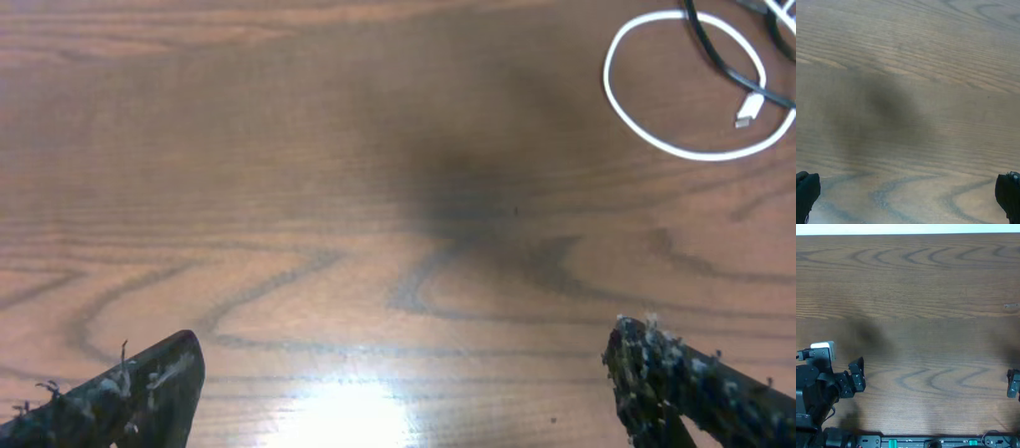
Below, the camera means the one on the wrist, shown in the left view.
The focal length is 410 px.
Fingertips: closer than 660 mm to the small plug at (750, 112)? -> Yes
